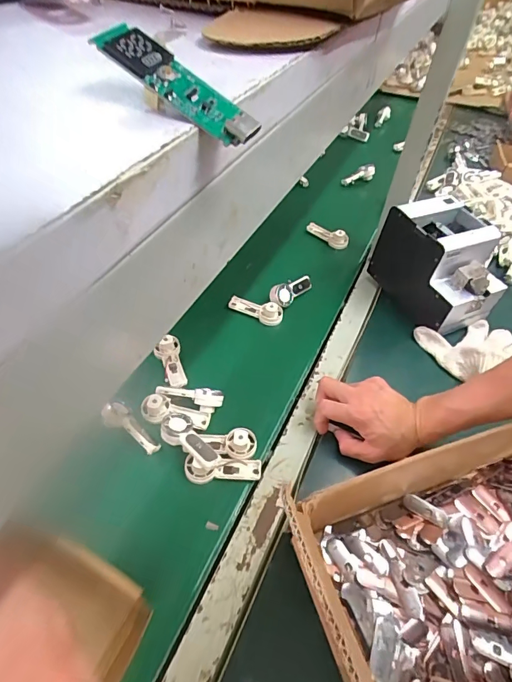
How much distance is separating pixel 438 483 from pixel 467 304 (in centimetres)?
30.3

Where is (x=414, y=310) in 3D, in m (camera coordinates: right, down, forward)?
(0.272, -0.052, 0.717)

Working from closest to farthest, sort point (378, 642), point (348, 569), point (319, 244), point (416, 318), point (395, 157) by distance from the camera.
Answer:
point (378, 642), point (348, 569), point (416, 318), point (319, 244), point (395, 157)

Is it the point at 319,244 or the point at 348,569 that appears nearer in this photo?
the point at 348,569

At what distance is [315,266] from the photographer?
87.5 centimetres

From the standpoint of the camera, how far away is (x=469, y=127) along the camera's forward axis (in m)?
1.363

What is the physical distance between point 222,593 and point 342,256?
0.664 meters

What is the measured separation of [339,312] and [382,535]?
0.390 m

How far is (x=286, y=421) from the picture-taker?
1.903ft

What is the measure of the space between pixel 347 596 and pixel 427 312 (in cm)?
45.7

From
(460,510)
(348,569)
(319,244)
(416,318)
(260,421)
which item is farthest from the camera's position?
(319,244)

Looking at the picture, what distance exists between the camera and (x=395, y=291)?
742 mm

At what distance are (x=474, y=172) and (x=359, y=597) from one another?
1.049 m

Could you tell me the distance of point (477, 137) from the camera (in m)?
1.322

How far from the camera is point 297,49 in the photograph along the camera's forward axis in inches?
6.38

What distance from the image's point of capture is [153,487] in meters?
0.494

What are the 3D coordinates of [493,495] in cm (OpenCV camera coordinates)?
(27.6, 17.9, 48.4)

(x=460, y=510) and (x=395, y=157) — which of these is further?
(x=395, y=157)

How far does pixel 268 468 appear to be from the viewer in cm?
53.0

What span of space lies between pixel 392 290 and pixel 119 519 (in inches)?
22.28

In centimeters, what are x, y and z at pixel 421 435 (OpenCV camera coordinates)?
(20.5, 11.7, 51.6)

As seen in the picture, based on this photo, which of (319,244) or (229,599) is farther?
(319,244)

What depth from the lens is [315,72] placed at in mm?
180
